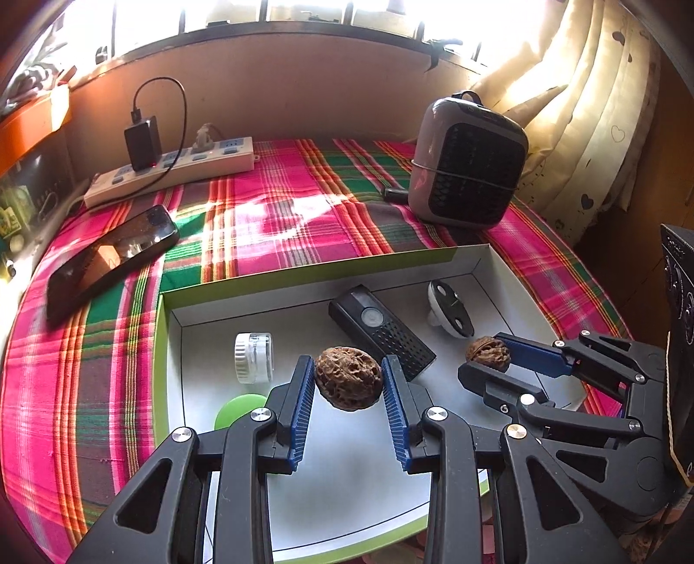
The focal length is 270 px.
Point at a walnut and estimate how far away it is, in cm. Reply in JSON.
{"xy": [348, 376], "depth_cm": 10.1}
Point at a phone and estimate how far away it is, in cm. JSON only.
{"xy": [131, 245], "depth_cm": 17.9}
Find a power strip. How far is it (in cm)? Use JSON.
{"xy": [232, 155], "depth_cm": 27.4}
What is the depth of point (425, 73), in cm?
35.4
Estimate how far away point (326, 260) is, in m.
0.209
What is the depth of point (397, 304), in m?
0.188
